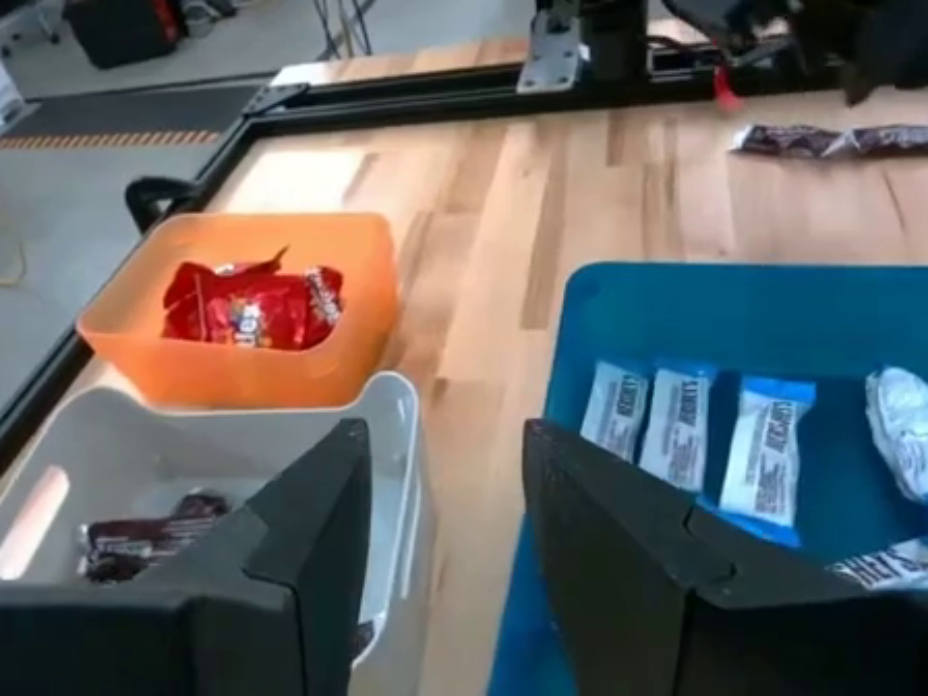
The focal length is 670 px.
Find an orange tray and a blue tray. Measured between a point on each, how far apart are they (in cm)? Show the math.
Orange tray: pixel (189, 373), depth ~ 40.1 cm
Blue tray: pixel (817, 324), depth ~ 32.8 cm
Offset in the image plane ~ 33.1 cm
Depth offset = 40.1 - 32.8 = 7.3 cm
Total distance = sqrt(offset in the image plane**2 + depth offset**2) = sqrt(33.1**2 + 7.3**2) = 33.9 cm
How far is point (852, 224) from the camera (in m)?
0.423
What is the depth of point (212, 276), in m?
0.426
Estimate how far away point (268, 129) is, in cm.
71.5
